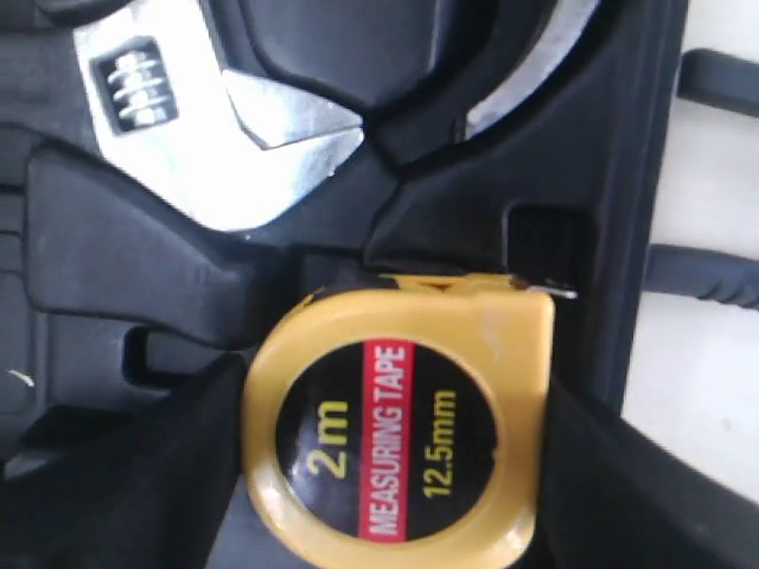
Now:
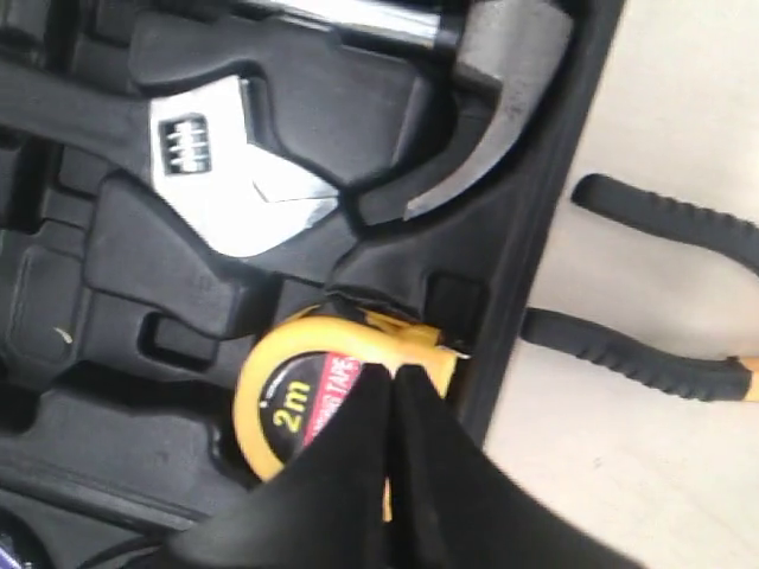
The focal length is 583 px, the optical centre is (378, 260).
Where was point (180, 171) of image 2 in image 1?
[134, 125]
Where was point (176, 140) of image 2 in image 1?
[119, 82]
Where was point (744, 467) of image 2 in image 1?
out of view
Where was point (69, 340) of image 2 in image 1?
[31, 383]
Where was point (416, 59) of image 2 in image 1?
out of view
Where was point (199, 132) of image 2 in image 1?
[150, 64]
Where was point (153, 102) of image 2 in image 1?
[77, 33]
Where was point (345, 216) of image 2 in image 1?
[376, 153]
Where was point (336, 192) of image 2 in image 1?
[358, 120]
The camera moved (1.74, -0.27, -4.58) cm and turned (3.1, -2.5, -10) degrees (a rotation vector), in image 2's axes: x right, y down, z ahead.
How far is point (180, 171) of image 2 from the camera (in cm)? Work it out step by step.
Same point in image 1: (134, 125)
Lens distortion: small
Corrected for the turn = (134, 125) rotated by (-3.1, 2.5, 10) degrees = (190, 123)
Shift in y = 123 − 171 = -48 px
Pixels from centre = 123 − 260 = -137 px
Depth = (focal length × move down − pixels from centre × move ahead) ÷ shift = (583 × (-0.27) − (-137) × (-4.58)) ÷ (-48) = (-157.41 − 627.46) ÷ (-48) = -784.87 ÷ (-48) = 16.4 cm
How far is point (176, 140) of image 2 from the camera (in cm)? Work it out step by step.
Same point in image 1: (119, 82)
Lens distortion: small
Corrected for the turn = (119, 82) rotated by (-3.1, 2.5, 10) degrees = (183, 80)
Shift in y = 80 − 140 = -60 px
Pixels from centre = 80 − 260 = -180 px
Depth = (focal length × move down − pixels from centre × move ahead) ÷ shift = (583 × (-0.27) − (-180) × (-4.58)) ÷ (-60) = (-157.41 − 824.4) ÷ (-60) = -981.81 ÷ (-60) = 16.4 cm
